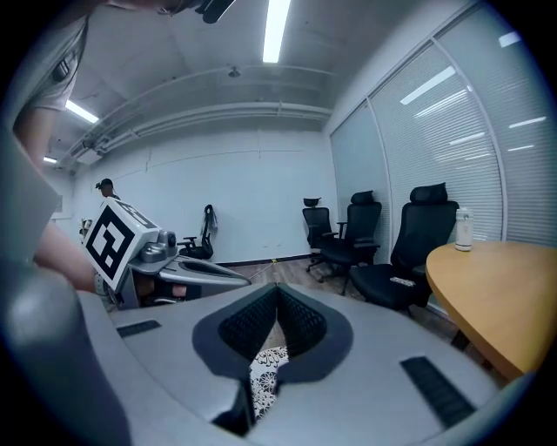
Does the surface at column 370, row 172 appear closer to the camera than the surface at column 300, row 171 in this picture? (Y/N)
Y.

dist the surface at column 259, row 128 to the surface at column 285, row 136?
0.54 m.

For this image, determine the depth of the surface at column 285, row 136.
2.32 m.

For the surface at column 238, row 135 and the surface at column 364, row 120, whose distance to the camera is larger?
The surface at column 238, row 135.

